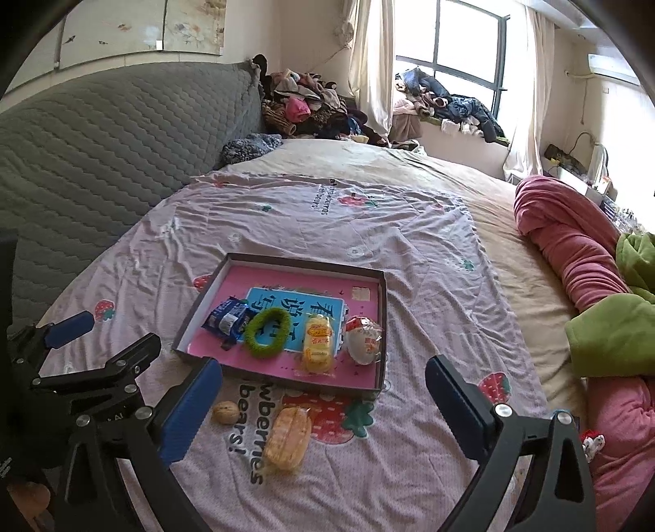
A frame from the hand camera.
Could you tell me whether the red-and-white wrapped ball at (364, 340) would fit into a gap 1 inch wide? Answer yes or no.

no

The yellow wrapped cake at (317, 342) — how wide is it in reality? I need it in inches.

About 1.6 inches, judging by the image.

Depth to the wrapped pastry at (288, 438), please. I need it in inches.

The depth is 9.5 inches.

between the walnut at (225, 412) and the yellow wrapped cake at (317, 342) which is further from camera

Farther: the yellow wrapped cake

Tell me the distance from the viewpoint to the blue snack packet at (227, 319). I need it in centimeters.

It's 35.5 centimeters away.

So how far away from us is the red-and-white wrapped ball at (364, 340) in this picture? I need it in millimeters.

Roughly 316 millimeters.

